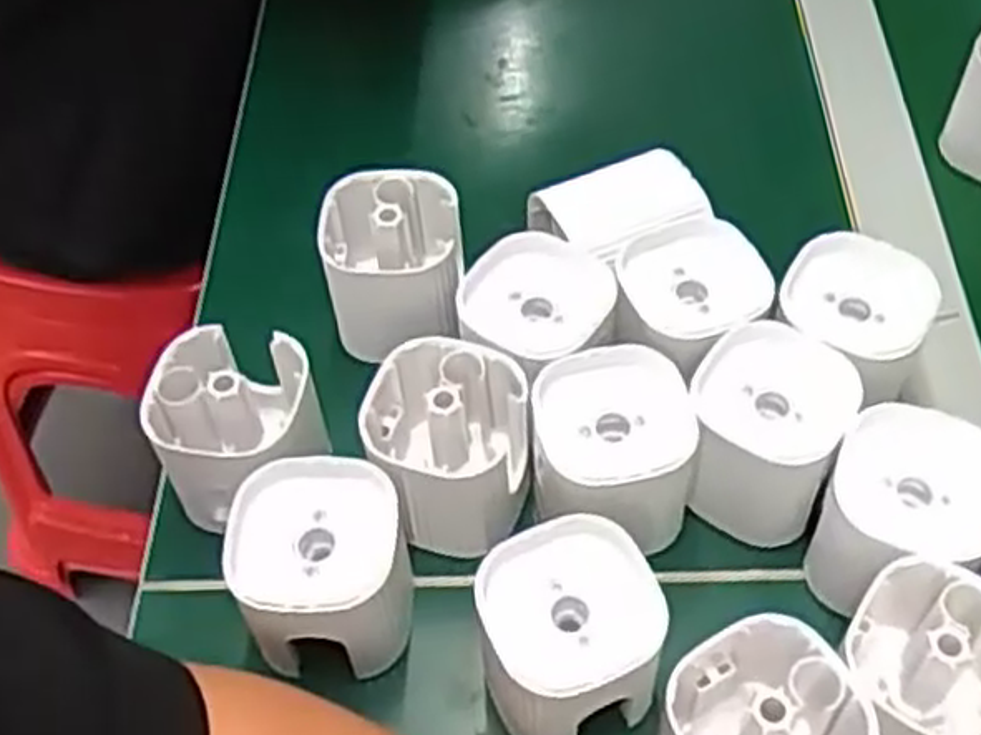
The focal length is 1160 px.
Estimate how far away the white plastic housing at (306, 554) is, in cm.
39.7
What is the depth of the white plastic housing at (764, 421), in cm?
42.5
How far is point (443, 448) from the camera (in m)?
0.397
